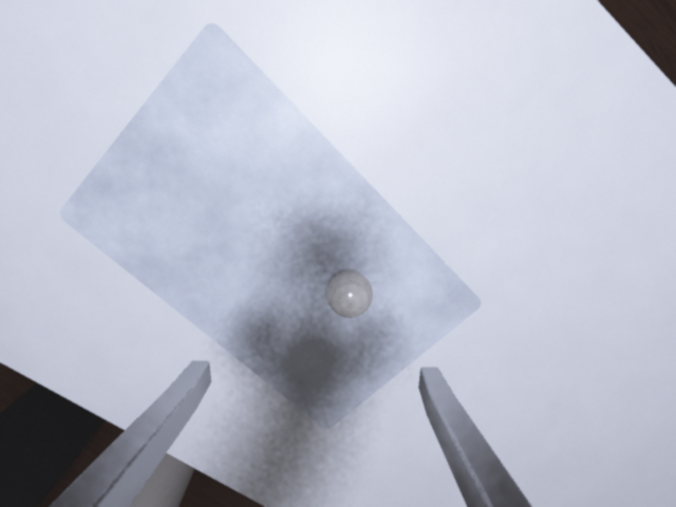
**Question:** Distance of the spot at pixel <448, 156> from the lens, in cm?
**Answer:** 34.4 cm

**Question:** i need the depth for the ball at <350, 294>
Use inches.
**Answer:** 13.3 in

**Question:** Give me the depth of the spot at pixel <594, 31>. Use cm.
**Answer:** 31.3 cm

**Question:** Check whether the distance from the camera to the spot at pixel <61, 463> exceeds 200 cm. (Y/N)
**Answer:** N

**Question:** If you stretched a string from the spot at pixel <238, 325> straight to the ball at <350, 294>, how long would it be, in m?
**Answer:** 0.140 m

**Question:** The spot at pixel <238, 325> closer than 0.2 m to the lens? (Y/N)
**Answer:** N

